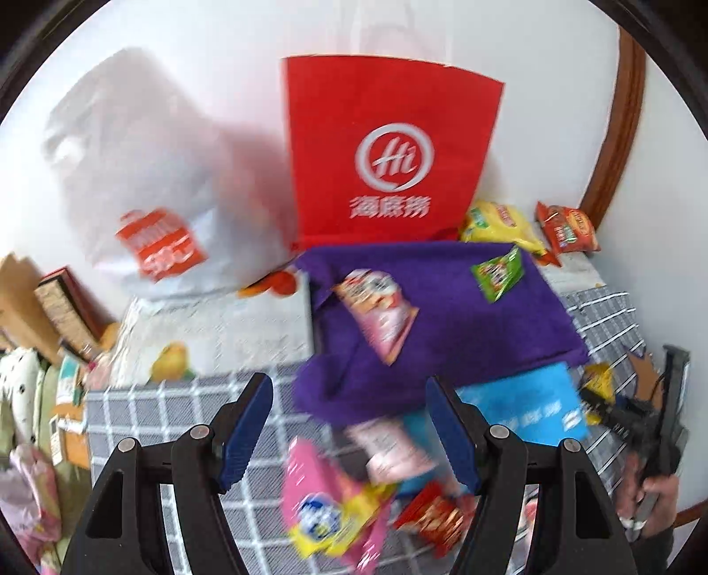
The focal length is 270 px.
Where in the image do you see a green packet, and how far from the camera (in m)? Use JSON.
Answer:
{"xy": [497, 272], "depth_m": 0.334}

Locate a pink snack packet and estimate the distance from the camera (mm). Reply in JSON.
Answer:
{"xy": [380, 309], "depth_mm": 268}

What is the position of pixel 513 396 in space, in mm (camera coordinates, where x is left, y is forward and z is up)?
(-140, 194, -76)

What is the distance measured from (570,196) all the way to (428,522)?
70.9 centimetres

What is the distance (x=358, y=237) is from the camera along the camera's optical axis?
344 millimetres

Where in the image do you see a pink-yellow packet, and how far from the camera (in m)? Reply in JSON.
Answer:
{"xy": [327, 504], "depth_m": 0.144}

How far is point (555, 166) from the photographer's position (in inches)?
15.58

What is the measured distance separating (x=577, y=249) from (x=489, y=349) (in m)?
0.405

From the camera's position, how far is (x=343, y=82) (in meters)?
0.188

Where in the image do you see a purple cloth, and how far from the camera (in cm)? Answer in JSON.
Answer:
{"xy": [442, 309], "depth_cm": 32.3}

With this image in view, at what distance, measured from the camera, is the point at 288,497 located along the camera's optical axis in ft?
0.522

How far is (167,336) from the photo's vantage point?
11.42 inches

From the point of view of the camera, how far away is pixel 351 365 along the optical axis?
273 mm

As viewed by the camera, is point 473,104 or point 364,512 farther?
point 473,104

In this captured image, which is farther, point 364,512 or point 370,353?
point 370,353

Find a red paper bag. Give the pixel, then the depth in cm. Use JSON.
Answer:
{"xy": [390, 150], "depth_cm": 25.3}

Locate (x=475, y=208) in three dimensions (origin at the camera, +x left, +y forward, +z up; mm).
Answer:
(-208, 397, 164)

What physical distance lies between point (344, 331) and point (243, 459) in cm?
22.5

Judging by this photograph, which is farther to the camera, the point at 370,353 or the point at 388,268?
the point at 388,268

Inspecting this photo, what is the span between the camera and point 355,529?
135 millimetres

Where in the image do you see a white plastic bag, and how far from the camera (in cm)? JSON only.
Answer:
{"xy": [146, 189], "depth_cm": 17.6}

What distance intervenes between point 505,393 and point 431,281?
19.1 centimetres

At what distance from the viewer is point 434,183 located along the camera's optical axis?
290mm
